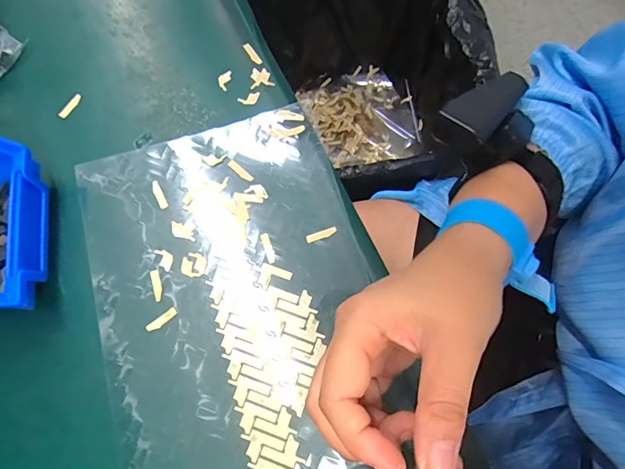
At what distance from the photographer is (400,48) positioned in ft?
2.205

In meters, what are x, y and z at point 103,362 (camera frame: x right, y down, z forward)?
(-0.135, 0.083, 0.268)

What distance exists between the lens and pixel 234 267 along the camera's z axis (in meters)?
0.286

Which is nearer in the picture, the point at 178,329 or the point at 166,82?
the point at 178,329

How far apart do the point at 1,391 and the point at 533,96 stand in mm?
387

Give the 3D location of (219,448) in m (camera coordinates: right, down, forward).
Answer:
(-0.057, 0.132, 0.255)

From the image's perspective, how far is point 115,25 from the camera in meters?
0.344

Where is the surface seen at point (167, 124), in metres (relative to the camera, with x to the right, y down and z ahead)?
(-0.111, -0.084, 0.317)

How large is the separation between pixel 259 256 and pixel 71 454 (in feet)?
0.547

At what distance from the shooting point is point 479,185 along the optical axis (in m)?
0.229

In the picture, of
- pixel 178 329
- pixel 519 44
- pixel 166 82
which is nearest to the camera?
pixel 178 329

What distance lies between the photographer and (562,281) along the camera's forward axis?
0.853ft

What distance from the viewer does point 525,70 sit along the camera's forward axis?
120.4cm

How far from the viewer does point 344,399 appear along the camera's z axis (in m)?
0.170

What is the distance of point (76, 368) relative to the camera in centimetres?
26.7

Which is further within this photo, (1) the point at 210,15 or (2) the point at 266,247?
(1) the point at 210,15

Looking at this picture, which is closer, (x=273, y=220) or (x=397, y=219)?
(x=273, y=220)

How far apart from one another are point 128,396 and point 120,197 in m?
0.136

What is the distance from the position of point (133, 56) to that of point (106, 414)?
26.8cm

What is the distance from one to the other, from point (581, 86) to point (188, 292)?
280 millimetres

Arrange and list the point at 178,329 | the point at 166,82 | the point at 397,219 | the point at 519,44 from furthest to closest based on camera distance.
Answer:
the point at 519,44, the point at 397,219, the point at 166,82, the point at 178,329

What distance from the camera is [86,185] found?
302 millimetres

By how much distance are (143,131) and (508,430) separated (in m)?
0.375
